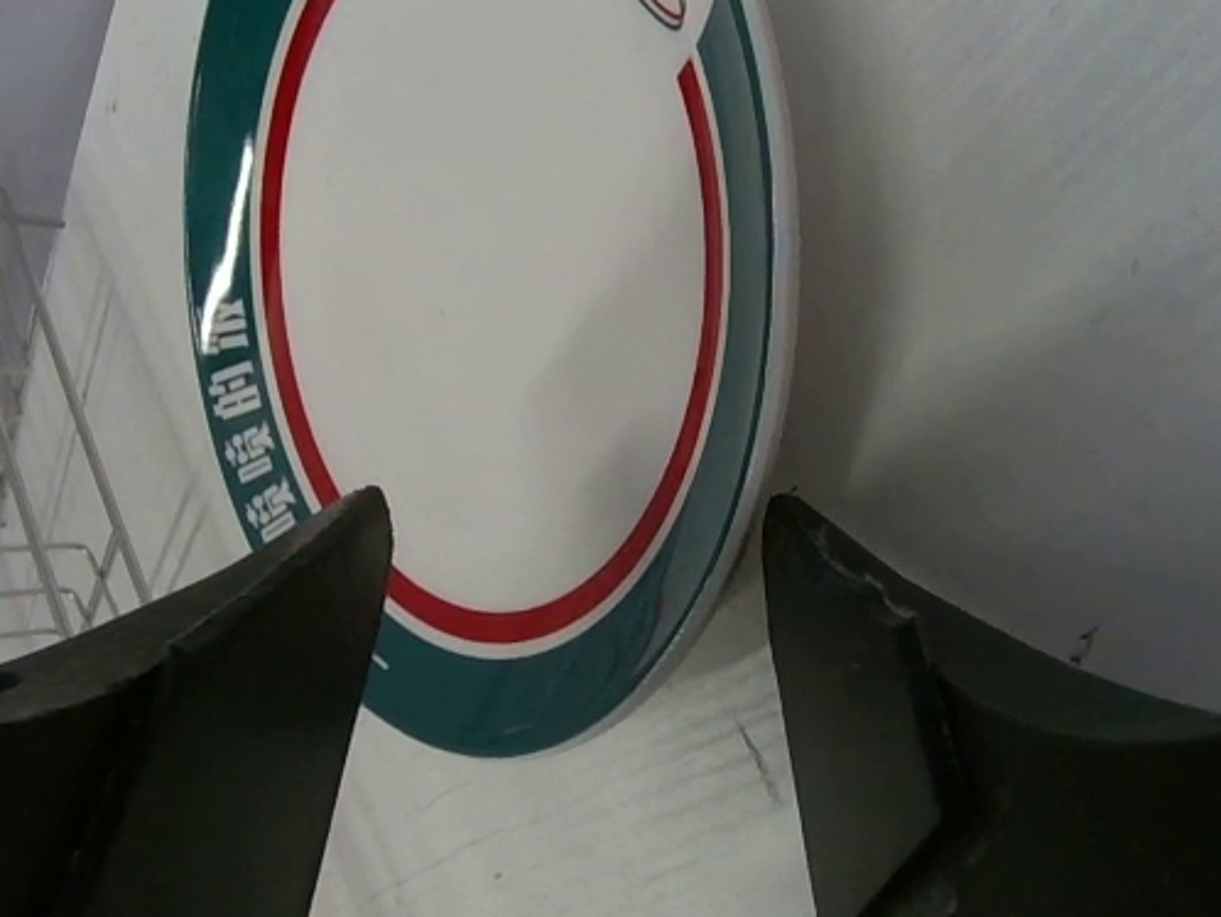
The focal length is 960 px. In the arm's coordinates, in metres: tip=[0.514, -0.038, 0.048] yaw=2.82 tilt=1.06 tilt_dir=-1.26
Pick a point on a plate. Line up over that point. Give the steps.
Plate: at (494, 192)
Going straight down, the gripper lands at: (669, 498)
Offset right in the image: about -0.059 m
Offset up in the image: about 0.056 m
Image right, in the arm's axes = (cos(yaw), sin(yaw)) = (cos(2.82), sin(2.82)) = (-0.949, 0.316)
Image up, in the arm's axes = (-sin(yaw), cos(yaw)) = (-0.316, -0.949)
Move = offset right * image right + offset up * image up = -0.059 * (-0.949, 0.316) + 0.056 * (-0.316, -0.949) = (0.038, -0.072) m
Target = tip + move = (0.514, -0.038) + (0.038, -0.072) = (0.552, -0.110) m
Distance to move = sqrt(0.038^2 + (-0.072)^2) = 0.081 m
Lined up before the move (within 0.02 m)? 0.081 >= 0.02, so no
